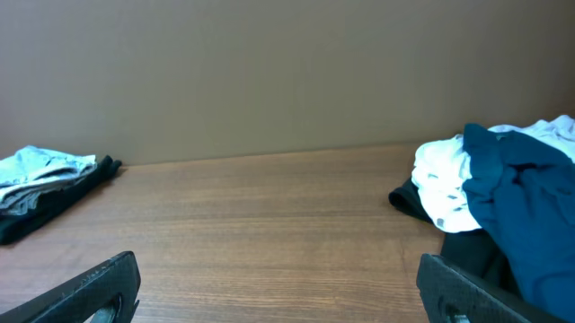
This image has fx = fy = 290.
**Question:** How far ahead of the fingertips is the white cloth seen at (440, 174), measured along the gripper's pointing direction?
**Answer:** roughly 12.3 inches

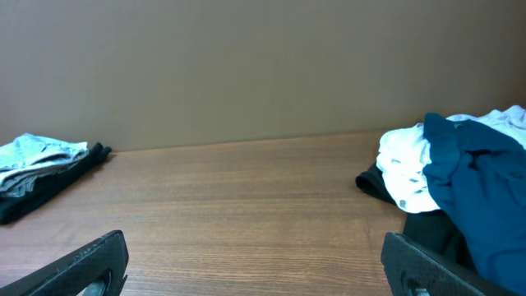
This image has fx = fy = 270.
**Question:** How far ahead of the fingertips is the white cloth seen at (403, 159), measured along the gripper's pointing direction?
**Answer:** roughly 12.3 inches

